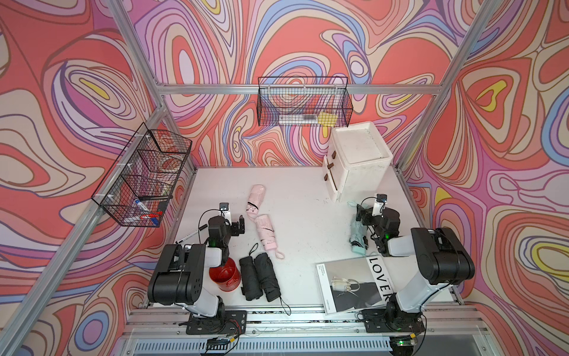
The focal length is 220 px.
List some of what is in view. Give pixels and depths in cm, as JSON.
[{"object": "yellow item in basket", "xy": [324, 117], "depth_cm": 92.0}, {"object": "transparent box in basket", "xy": [304, 119], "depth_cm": 83.8}]
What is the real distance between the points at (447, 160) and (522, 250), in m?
0.41
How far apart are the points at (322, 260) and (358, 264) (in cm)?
14.0
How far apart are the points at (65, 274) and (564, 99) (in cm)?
126.2
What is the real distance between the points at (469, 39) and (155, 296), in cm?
122.2
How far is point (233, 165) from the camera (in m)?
1.28
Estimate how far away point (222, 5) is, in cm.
72.5
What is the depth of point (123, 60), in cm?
75.6
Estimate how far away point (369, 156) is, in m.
0.93
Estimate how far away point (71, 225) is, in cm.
56.6
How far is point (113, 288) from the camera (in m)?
0.70
